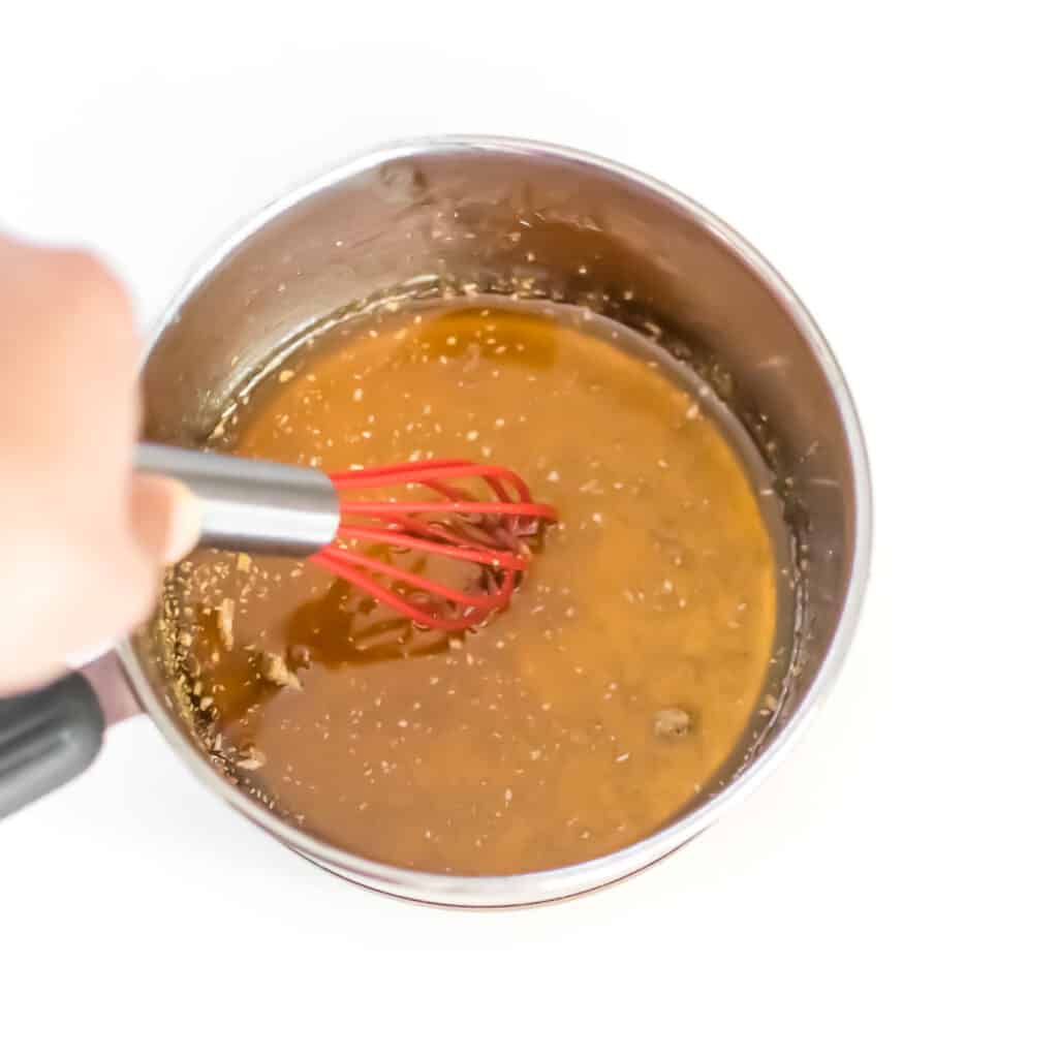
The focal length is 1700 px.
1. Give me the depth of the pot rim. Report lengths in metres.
approx. 0.344 m
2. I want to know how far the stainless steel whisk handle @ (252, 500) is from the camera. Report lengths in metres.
approx. 0.335 m
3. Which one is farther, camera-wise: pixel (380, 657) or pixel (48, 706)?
pixel (380, 657)
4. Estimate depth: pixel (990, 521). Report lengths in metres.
approx. 0.434 m
